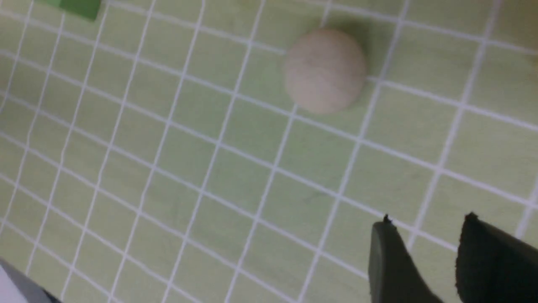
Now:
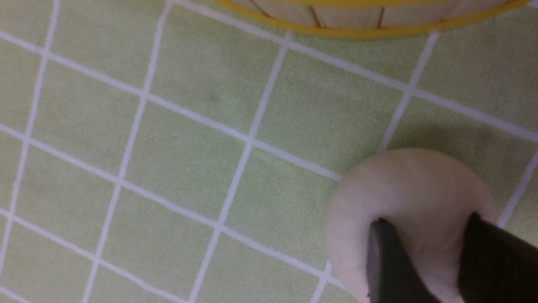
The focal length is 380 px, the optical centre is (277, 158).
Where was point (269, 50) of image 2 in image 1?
out of view
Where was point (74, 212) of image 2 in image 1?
[166, 102]
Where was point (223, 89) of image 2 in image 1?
[249, 20]
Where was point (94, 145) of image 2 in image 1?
[181, 61]
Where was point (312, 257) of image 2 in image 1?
[293, 110]
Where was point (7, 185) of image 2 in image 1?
[132, 91]
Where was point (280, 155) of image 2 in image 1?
[277, 52]
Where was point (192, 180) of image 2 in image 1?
[230, 73]
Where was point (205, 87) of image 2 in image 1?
[240, 20]
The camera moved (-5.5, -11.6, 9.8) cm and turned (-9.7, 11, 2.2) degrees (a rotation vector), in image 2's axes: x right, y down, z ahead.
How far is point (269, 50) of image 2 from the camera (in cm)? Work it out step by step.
In image 1: out of view, so can't triangulate
Depth by eye ~ 14.3 cm
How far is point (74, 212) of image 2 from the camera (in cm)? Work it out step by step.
In image 1: (166, 102)
Lens distortion: small
Corrected for the turn = (166, 102) rotated by (9.7, -11, -2.2) degrees = (70, 33)
Parallax in y = 33 - 212 = -179 px
Pixels from centre = 33 - 158 = -125 px
Depth = (focal length * move down - pixels from centre * move ahead) / parallax = (380 * (-11.6) - (-125) * 9.8) / (-179) = (-4408 - (-1225)) / (-179) = -3183 / (-179) = 17.8 cm
